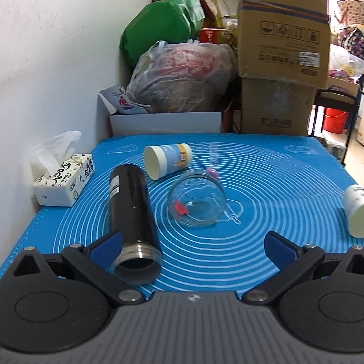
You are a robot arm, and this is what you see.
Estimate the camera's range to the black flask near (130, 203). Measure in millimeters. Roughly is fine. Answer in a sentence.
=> The distance from the camera to the black flask near (130, 203) comes out to 278 mm.
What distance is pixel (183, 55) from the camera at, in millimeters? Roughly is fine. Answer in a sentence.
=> From the lens, pixel (183, 55) is about 611 mm away.
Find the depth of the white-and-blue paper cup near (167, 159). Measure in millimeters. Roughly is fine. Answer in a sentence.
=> Along the camera's viewing axis, the white-and-blue paper cup near (167, 159) is 409 mm out.
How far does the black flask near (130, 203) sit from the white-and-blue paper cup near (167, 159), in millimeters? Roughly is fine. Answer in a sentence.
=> distance from the white-and-blue paper cup near (167, 159) to the black flask near (130, 203) is roughly 154 mm
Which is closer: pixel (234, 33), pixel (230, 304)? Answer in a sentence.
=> Between pixel (234, 33) and pixel (230, 304), the one that comes first in depth is pixel (230, 304).
